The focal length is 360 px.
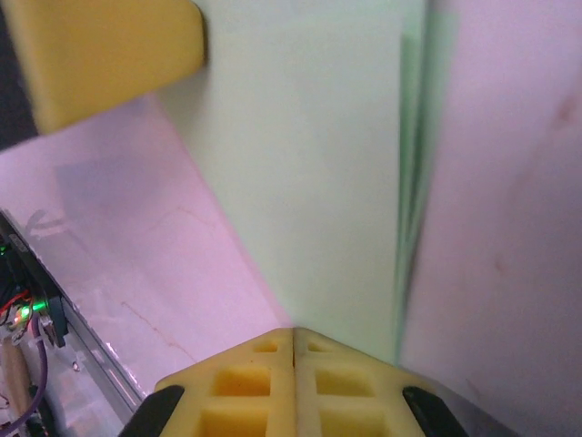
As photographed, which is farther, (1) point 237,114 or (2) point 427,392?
(1) point 237,114

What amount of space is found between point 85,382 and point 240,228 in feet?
1.061

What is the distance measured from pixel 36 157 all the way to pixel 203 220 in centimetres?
18.6

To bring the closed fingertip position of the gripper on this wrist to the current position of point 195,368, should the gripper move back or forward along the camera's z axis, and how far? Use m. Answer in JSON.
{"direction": "back", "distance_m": 0.023}

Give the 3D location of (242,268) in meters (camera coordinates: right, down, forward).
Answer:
(-0.014, 0.014, 0.103)

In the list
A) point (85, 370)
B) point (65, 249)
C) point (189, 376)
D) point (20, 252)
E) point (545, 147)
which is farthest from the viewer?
point (20, 252)

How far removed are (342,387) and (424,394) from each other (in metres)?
0.018

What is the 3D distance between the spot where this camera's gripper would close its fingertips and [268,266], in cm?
2.2

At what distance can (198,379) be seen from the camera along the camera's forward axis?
0.066 meters

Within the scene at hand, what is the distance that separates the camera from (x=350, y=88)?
6.4cm

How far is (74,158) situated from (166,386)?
157 mm

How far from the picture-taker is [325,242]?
0.079 metres

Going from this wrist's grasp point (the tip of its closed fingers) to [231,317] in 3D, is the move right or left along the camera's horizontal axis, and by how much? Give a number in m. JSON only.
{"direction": "left", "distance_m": 0.020}

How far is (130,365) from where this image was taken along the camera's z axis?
214 mm

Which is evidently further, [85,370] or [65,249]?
[85,370]

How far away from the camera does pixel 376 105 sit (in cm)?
6.2

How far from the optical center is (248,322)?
0.109 meters

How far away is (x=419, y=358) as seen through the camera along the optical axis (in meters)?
0.070

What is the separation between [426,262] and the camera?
0.063 m

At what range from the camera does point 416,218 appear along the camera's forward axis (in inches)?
2.45

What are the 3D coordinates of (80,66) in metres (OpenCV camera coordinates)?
(-0.039, -0.029, 0.067)

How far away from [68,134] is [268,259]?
143 mm

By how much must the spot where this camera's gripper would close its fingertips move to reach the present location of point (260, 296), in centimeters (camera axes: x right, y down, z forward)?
(-0.9, -1.2, 0.7)

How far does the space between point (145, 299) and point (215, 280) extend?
0.068 meters

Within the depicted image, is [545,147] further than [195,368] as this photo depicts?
No

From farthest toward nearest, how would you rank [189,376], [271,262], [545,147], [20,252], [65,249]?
1. [20,252]
2. [65,249]
3. [271,262]
4. [189,376]
5. [545,147]

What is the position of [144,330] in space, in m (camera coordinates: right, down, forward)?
(-0.073, 0.056, 0.179)
